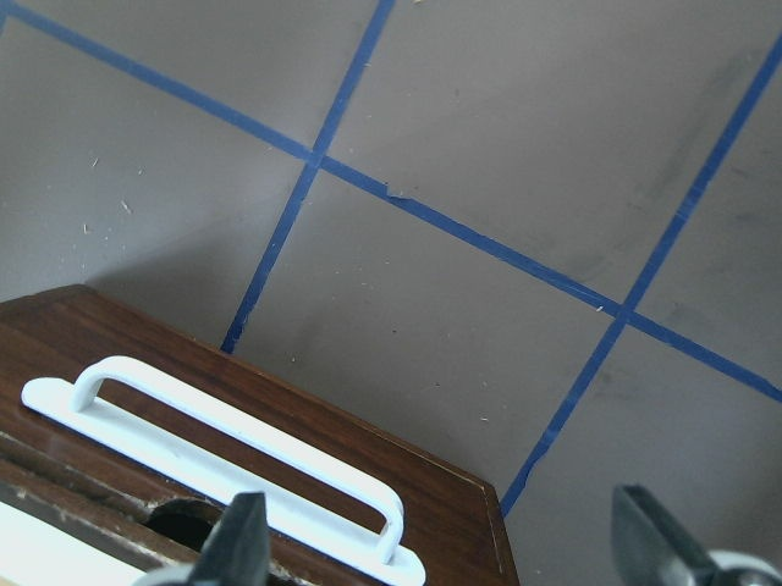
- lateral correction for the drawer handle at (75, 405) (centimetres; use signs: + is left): +15.8
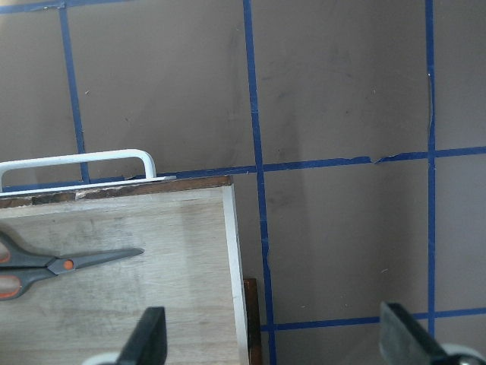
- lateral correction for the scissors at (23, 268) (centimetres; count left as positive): +25.4
